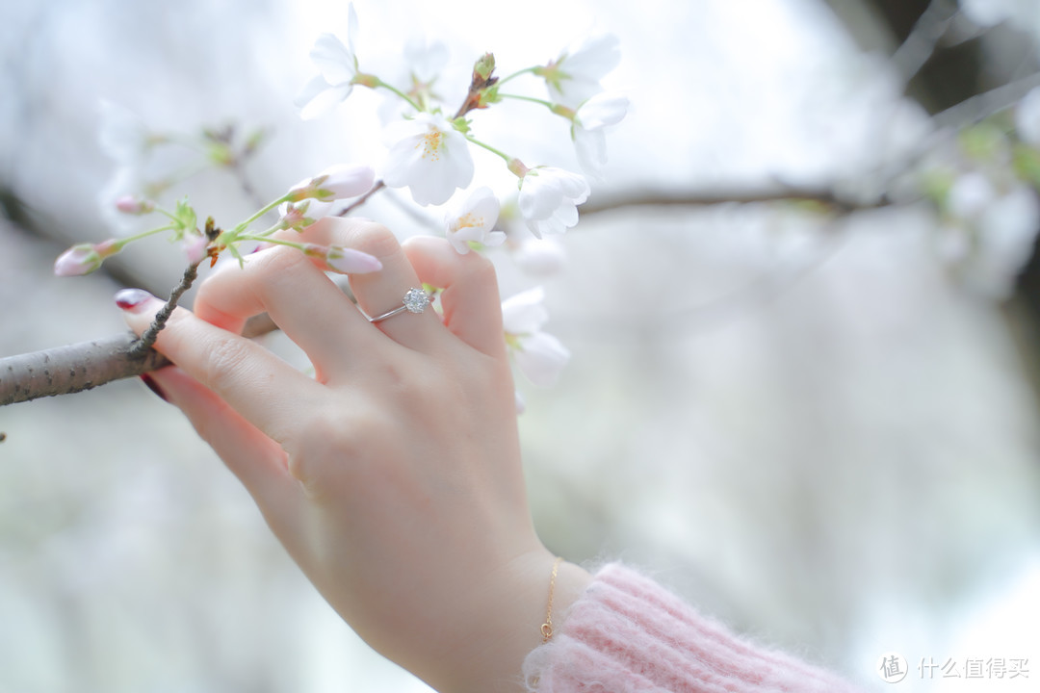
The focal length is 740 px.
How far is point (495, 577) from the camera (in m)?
0.259
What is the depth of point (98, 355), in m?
0.263
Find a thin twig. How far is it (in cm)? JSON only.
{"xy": [165, 313], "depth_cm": 24.1}
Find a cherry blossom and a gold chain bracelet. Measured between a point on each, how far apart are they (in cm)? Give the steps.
Cherry blossom: at (533, 339), depth ≈ 30.4 cm
Gold chain bracelet: at (549, 606), depth ≈ 26.3 cm
Offset in the image plane ≈ 9.5 cm
Depth offset = 30.4 - 26.3 = 4.1 cm
Total distance = √(offset in the image plane² + depth offset²) = √(9.5² + 4.1²) = 10.3 cm
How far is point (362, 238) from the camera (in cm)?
26.0
